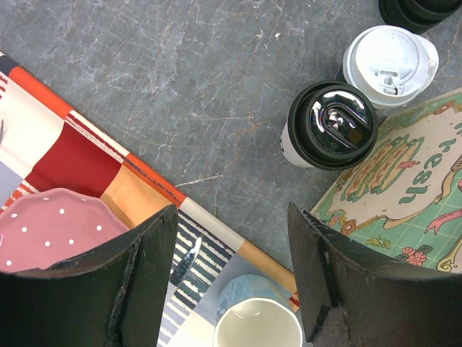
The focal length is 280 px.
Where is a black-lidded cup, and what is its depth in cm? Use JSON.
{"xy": [330, 129], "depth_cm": 26.3}
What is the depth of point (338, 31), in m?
0.399
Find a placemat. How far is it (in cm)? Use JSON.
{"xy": [52, 148], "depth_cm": 36.7}
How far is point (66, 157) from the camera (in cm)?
36.7
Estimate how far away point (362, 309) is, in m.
0.063
